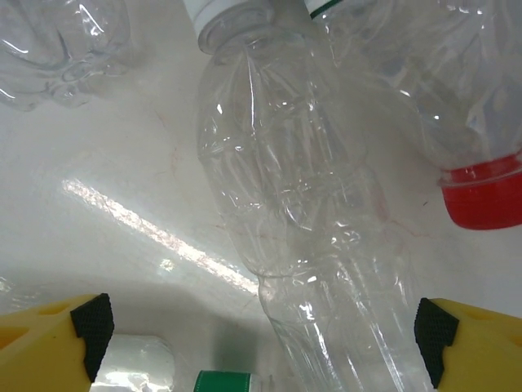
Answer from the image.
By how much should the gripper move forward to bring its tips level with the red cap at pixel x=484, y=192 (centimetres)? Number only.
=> 3.4
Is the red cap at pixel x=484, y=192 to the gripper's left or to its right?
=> right
